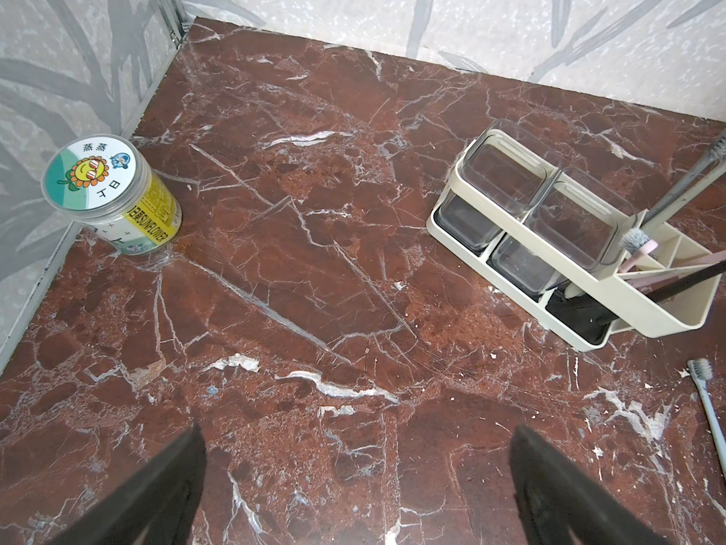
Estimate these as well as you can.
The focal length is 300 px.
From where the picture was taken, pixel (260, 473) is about 27.7 centimeters away.
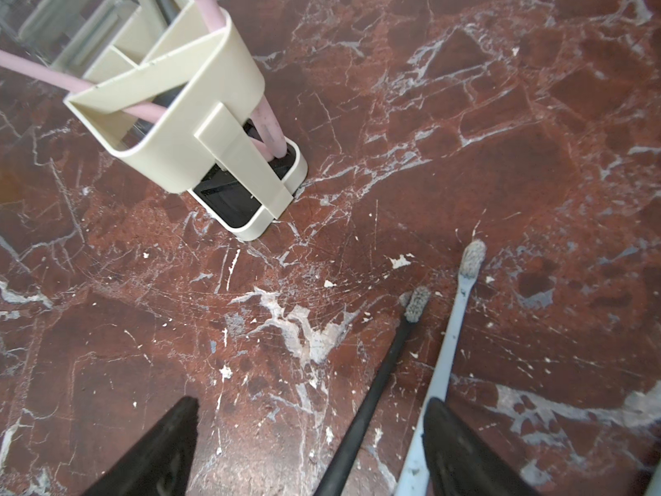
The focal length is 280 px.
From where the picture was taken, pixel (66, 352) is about 23.2 centimeters away.
